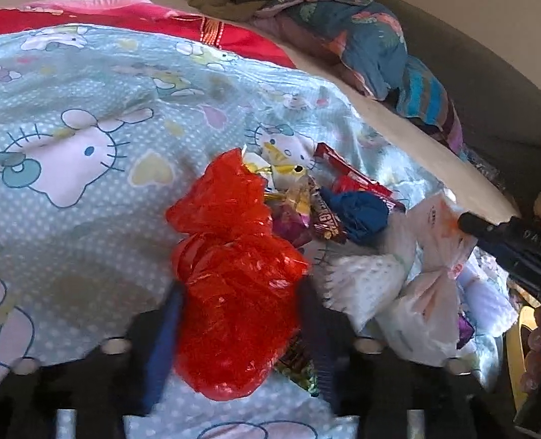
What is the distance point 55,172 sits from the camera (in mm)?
169

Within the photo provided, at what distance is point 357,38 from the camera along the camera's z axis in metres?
0.918

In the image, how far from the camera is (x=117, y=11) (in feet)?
1.815

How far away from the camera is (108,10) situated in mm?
549

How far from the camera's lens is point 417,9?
60.94 inches

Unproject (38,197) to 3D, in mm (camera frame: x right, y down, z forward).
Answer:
(-145, -13, 155)

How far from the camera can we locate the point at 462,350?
0.242 m

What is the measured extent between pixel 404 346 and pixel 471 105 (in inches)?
66.91

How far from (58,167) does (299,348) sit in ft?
0.614

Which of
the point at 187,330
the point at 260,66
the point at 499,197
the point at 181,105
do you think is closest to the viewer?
the point at 187,330

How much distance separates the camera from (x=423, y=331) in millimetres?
186

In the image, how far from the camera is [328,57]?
3.911 ft

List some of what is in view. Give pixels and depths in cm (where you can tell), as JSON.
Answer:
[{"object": "white net-like sleeve", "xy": [368, 281]}, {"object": "crumpled red plastic bag", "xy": [234, 276], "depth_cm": 11.3}, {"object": "white plastic bag", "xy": [427, 297], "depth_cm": 20.2}, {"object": "red snack wrapper", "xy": [353, 181], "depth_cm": 34.2}, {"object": "pale blue bedspread", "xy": [10, 156], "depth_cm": 15.3}]

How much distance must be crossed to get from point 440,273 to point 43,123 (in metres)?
0.336

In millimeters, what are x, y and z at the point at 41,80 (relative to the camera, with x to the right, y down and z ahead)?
(-230, -144, 230)

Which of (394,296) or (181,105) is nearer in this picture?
(394,296)

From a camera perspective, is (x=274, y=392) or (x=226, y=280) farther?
(x=274, y=392)

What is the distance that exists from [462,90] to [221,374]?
1.858m
